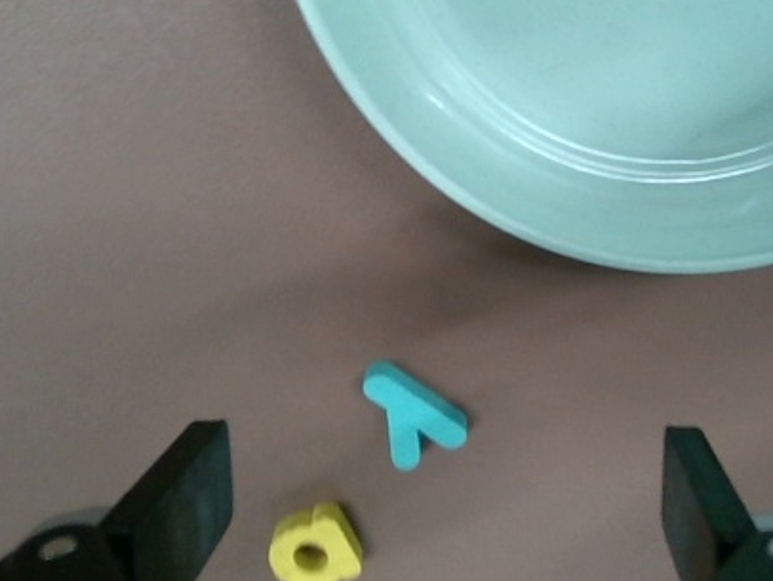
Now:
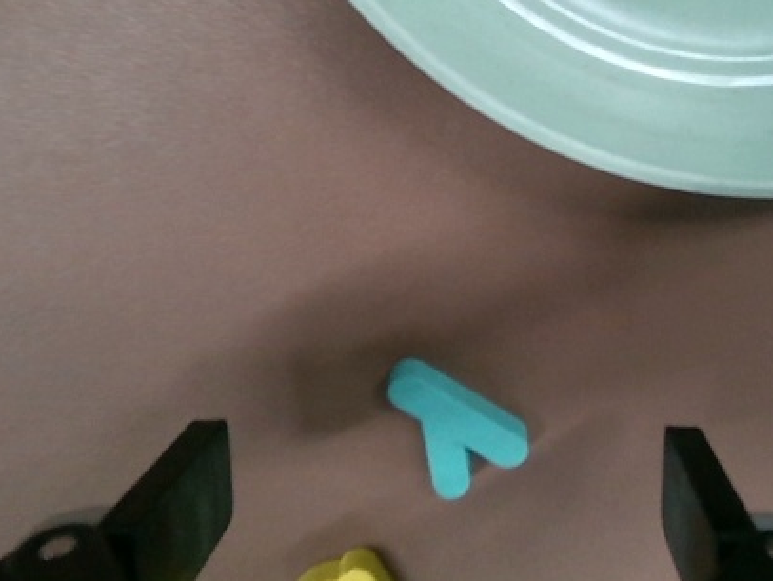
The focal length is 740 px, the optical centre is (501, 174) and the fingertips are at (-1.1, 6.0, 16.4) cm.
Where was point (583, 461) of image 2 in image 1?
[508, 448]
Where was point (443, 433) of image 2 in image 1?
[402, 420]
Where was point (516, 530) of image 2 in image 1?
[453, 496]
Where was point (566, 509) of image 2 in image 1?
[492, 483]
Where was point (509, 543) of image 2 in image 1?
[446, 506]
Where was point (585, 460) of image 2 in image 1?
[509, 447]
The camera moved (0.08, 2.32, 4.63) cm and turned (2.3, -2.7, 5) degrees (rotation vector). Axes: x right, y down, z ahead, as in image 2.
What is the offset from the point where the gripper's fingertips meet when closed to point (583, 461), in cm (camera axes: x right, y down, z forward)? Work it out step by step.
In image 1: (508, 448)
Lens distortion: small, but the shift is too small to rely on once the turn is undone
Depth ≈ 17.3 cm
Right of the camera = (x − centre x) × depth ÷ focal length = (583 − 501) × 17.3 ÷ 740 = 1.9 cm
Down from the camera = (y − centre y) × depth ÷ focal length = (461 − 174) × 17.3 ÷ 740 = 6.7 cm
From the fingertips = (right, down, depth) − fingertips = (1.9, 6.7, 17.3) − (-1.1, 6.0, 16.4) = (3.0, 0.7, 0.9) cm
Between the fingers? maybe
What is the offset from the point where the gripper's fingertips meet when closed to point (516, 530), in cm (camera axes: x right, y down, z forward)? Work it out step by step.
In image 1: (453, 496)
Lens distortion: small
Without the rotation = (453, 496) rotated by (-2.3, 2.7, -5) degrees = (517, 533)
Disparity in y = 533 − 530 = 3 px, too small to triangulate
Depth ≈ 17.7 cm
Right of the camera = (x − centre x) × depth ÷ focal length = (516 − 501) × 17.7 ÷ 740 = 0.4 cm
Down from the camera = (y − centre y) × depth ÷ focal length = (530 − 174) × 17.7 ÷ 740 = 8.5 cm
From the fingertips = (right, down, depth) − fingertips = (0.4, 8.5, 17.7) − (-1.1, 6.0, 16.4) = (1.5, 2.5, 1.3) cm
Between the fingers? no
